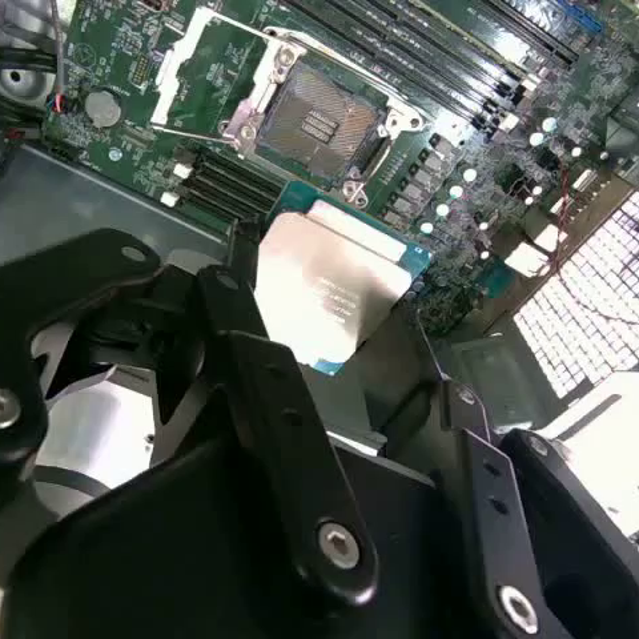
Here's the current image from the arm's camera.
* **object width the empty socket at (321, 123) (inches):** 2.3
